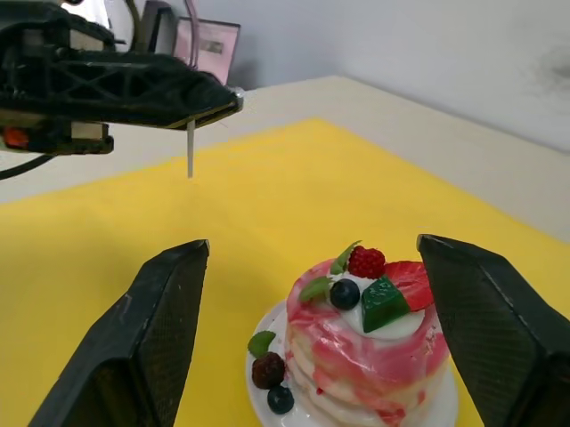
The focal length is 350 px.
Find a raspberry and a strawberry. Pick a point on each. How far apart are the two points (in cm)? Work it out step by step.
Raspberry: pixel (367, 262), depth ~ 17.3 cm
Strawberry: pixel (408, 276), depth ~ 16.7 cm
Gap in the image plane ~ 2.0 cm
Depth gap = 17.3 - 16.7 = 0.6 cm
Total distance = sqrt(gap in the image plane**2 + depth gap**2) = sqrt(2.0**2 + 0.6**2) = 2.1 cm
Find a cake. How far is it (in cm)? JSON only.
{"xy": [367, 353], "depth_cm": 15.3}
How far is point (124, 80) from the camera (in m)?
0.126
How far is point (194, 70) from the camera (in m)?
0.126
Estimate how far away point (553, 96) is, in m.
0.517
